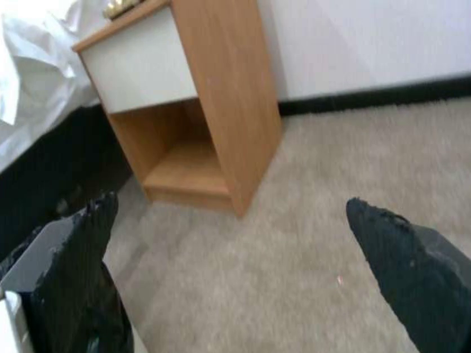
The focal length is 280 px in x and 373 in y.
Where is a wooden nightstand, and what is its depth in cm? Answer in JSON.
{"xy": [178, 68], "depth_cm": 59.8}
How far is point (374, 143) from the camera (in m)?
0.724
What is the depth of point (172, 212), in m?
0.908
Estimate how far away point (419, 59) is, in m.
0.697
